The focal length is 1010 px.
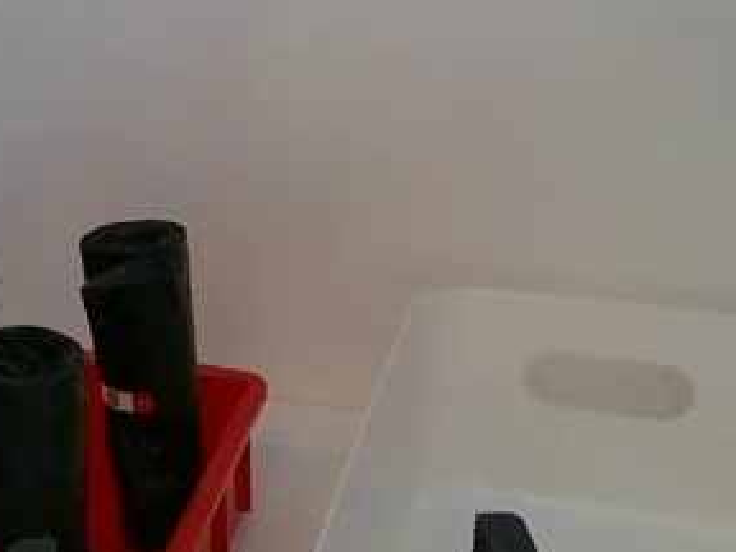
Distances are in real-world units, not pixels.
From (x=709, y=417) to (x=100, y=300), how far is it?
294 mm

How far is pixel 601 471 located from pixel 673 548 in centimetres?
4.8

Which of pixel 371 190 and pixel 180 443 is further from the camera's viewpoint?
pixel 371 190

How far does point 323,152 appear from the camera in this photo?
0.562 metres

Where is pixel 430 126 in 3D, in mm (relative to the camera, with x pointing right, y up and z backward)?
(33, 81, -547)

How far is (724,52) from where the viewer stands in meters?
0.508

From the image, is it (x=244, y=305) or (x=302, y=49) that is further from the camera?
(x=244, y=305)

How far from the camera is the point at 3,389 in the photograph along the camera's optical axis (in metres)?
0.320

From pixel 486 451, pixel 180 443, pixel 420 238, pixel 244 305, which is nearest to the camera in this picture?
pixel 180 443

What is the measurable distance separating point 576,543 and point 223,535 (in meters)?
0.172

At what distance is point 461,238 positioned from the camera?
57.0cm

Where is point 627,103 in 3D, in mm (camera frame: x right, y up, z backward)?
(130, 88, -525)

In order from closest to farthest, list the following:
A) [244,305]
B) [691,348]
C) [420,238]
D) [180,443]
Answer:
[180,443] < [691,348] < [420,238] < [244,305]

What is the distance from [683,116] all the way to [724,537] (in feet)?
0.679

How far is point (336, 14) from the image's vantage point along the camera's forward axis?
53.1 cm

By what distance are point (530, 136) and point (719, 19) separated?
0.105 meters

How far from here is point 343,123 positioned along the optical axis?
554mm

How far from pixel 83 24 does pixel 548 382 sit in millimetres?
320

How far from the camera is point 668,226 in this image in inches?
21.54

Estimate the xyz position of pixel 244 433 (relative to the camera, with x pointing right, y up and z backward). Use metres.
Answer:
(-0.059, -0.074, -0.471)

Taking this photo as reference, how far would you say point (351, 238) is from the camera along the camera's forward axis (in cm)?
58.1

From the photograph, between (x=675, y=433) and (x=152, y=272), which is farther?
(x=675, y=433)

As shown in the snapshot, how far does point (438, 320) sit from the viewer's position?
0.507 metres
